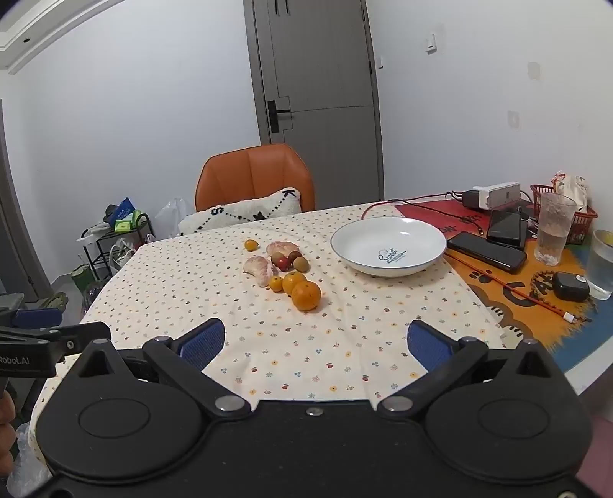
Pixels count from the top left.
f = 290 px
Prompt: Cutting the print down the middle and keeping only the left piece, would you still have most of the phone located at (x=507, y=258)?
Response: no

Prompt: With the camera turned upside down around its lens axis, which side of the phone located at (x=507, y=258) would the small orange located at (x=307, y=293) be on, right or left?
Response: right

